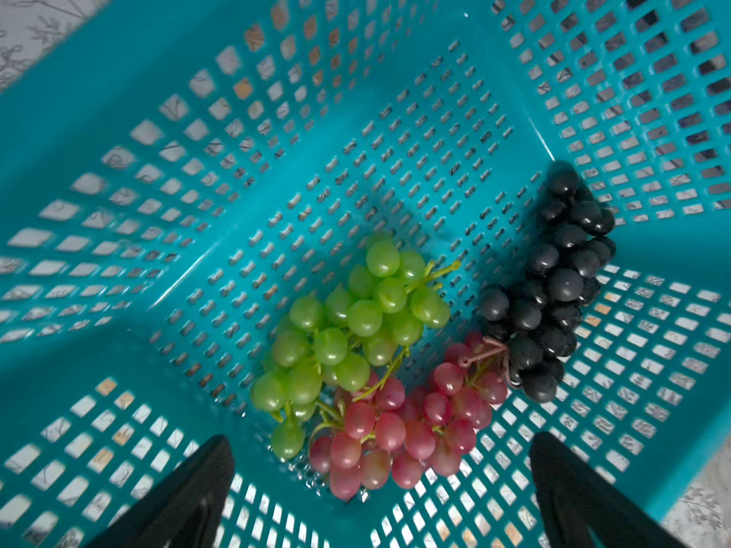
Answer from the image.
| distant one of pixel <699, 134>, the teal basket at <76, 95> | pixel <699, 134> |
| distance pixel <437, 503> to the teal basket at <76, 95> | 23.8 cm |
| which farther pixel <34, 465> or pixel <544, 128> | pixel <544, 128> |
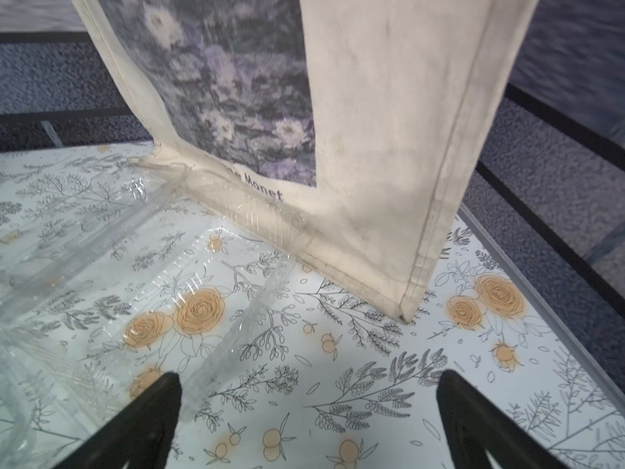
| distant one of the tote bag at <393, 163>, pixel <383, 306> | pixel <383, 306> |
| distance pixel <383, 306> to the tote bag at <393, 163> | 11.2 cm |
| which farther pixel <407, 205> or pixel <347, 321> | pixel <347, 321> |
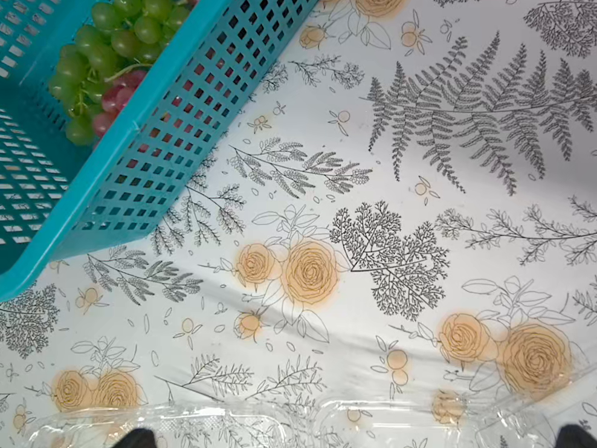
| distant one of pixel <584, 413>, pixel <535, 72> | pixel <535, 72> |
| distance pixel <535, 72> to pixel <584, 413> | 19.1 cm |
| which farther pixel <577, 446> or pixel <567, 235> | pixel <567, 235> |
